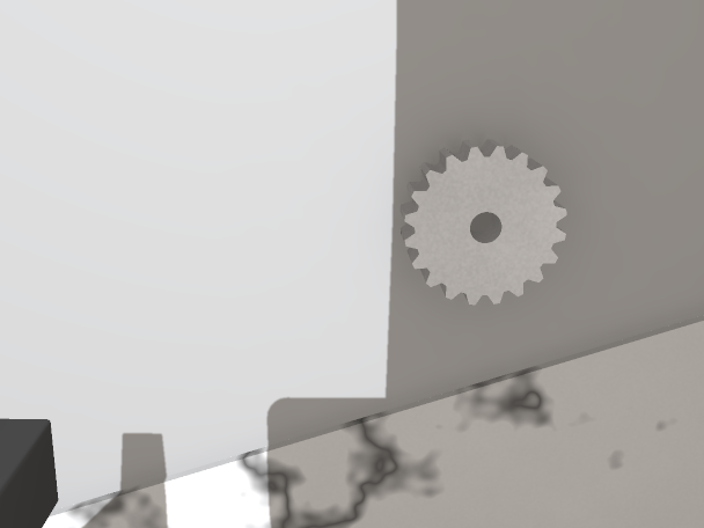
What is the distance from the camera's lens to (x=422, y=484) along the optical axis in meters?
0.19

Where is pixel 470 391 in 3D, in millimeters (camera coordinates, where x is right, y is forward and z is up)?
(27, 185, -29)

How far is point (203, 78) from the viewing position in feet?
0.55

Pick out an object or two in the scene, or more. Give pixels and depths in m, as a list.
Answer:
- gear [506,233]: 0.168 m

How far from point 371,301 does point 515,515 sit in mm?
63

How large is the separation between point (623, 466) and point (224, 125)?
11.9 centimetres

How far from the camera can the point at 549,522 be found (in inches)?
7.71

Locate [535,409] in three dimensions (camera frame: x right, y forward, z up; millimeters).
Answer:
(41, 187, -33)

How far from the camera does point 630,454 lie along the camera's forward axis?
0.629 feet

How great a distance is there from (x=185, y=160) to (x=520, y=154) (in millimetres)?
68

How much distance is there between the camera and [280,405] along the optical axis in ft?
0.61

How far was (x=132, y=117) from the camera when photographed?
6.60 inches

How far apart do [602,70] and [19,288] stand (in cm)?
13.0

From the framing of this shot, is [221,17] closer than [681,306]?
Yes

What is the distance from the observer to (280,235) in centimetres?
17.6

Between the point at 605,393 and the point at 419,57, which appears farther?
the point at 605,393

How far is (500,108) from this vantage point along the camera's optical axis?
6.70 inches
